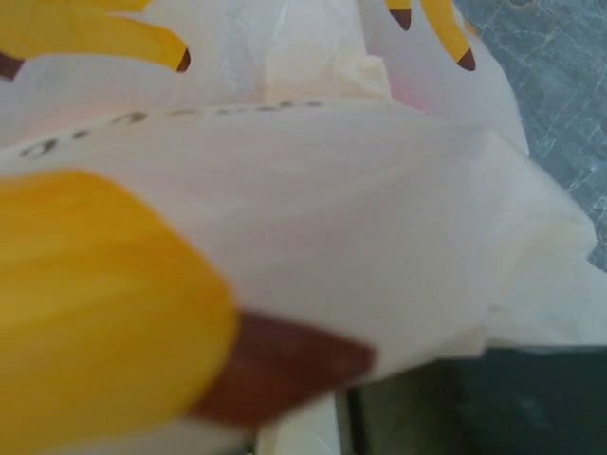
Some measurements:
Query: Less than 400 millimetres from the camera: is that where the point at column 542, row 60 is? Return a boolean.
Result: true
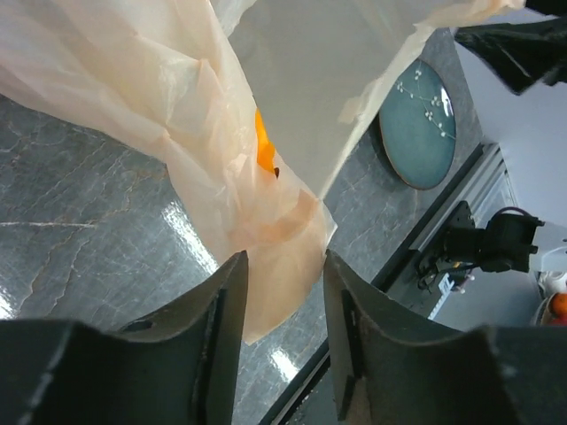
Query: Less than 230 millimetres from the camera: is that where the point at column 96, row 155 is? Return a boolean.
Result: false
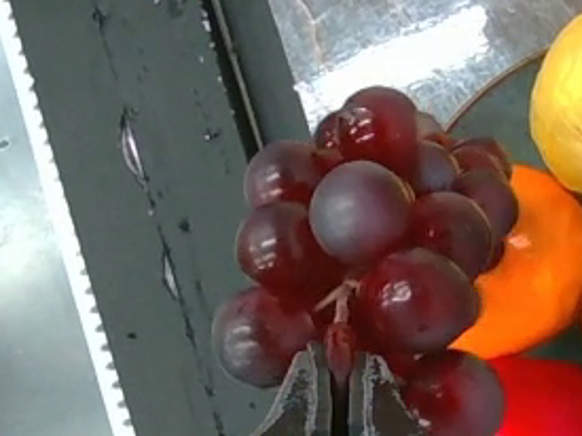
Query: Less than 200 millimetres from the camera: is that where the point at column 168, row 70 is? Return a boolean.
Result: false
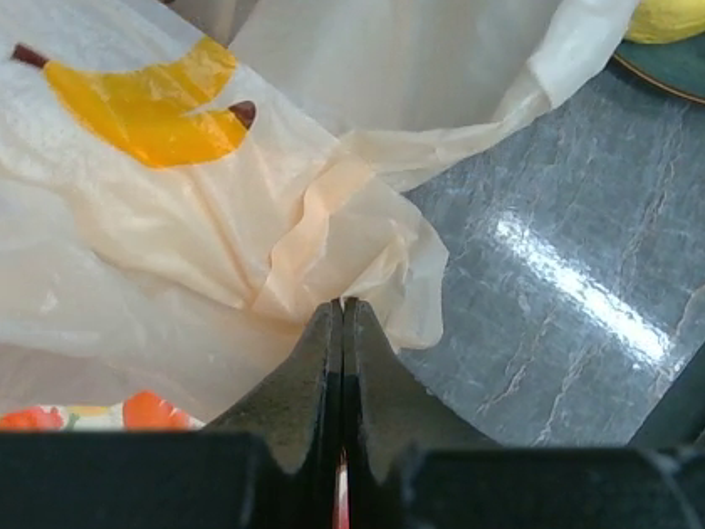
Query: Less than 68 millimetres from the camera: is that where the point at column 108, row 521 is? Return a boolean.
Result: true
